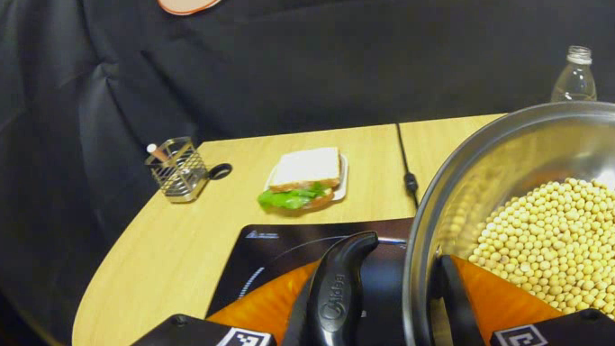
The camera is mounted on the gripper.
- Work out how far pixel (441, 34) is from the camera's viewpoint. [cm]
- 44.6 cm.
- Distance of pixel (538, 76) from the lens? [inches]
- 16.3 in.
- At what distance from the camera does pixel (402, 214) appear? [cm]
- 34.4 cm.
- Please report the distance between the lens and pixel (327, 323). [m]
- 0.091 m.
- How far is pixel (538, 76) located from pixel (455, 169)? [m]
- 0.525 m.
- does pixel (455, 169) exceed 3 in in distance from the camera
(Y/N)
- Y.
